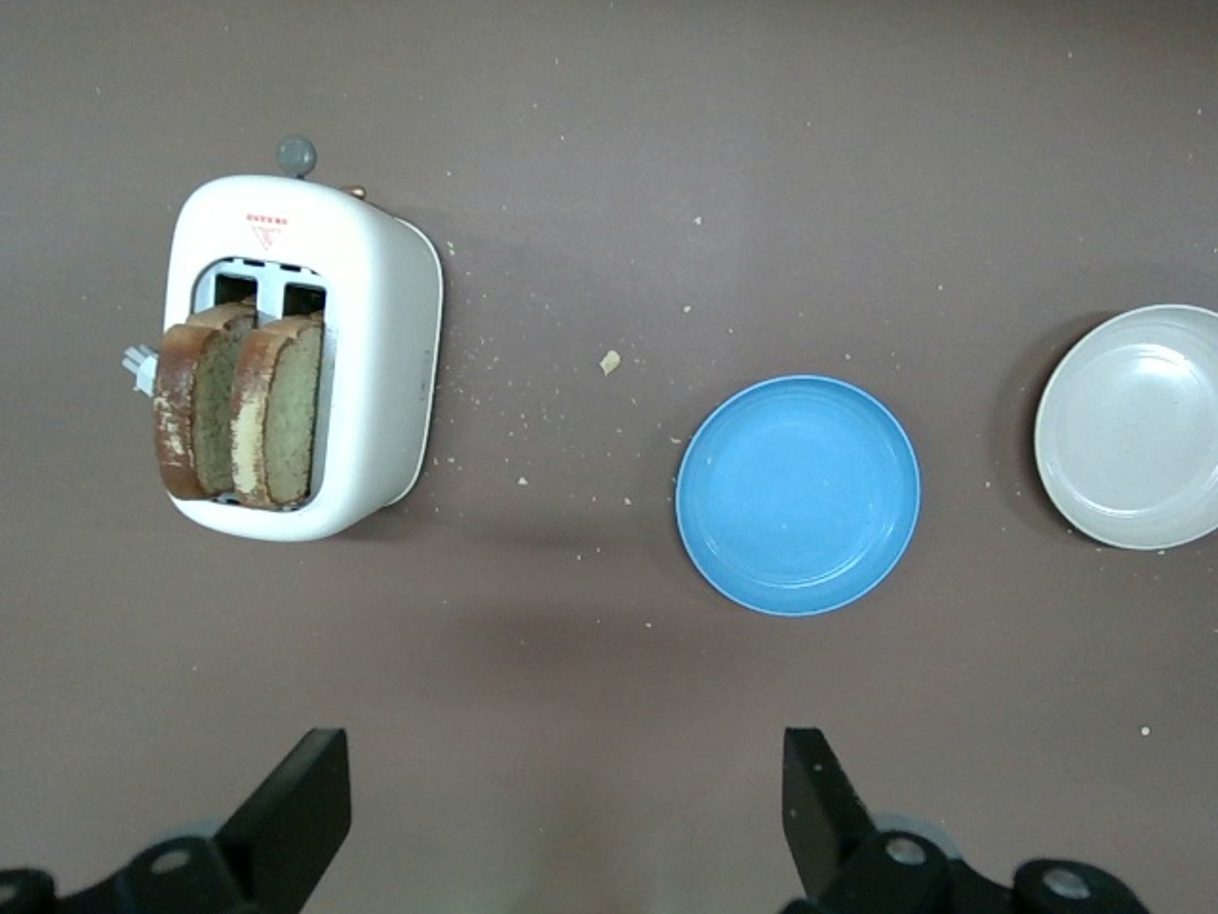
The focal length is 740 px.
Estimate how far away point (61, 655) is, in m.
0.645
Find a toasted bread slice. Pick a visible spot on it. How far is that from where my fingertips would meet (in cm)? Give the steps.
Where the fingertips would meet: at (569, 743), depth ≈ 16.4 cm
Toasted bread slice: at (193, 389), depth ≈ 38.0 cm
Ahead = object depth − fingertip depth = 38.0 − 16.4 = 21.6 cm
Right of the fingertips ≈ -20.9 cm
Down from the fingertips ≈ -10.1 cm
Distance = √(ahead² + right² + down²) = √(21.6² + (-20.9)² + (-10.1)²) = 31.7 cm
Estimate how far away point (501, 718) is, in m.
0.654
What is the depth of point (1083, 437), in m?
0.605
